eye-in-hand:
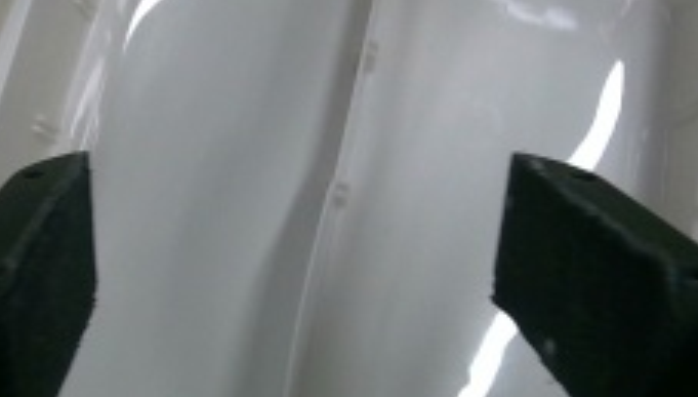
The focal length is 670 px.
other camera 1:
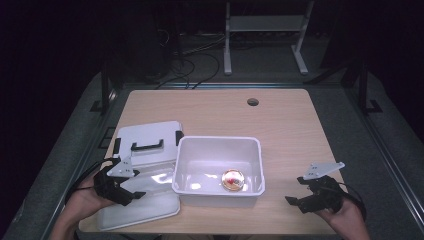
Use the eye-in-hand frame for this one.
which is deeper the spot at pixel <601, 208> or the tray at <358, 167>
The farther one is the tray at <358, 167>.

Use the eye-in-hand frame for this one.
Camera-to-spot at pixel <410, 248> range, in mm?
I'd estimate 177 millimeters.

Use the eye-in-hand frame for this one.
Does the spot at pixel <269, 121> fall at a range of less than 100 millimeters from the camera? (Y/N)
N

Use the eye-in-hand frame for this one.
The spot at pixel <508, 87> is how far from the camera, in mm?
Estimated at 185 millimeters.

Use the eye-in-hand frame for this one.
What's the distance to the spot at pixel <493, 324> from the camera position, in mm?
It's 175 millimeters away.

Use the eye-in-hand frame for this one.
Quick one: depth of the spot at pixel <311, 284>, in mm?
Roughly 173 millimeters.

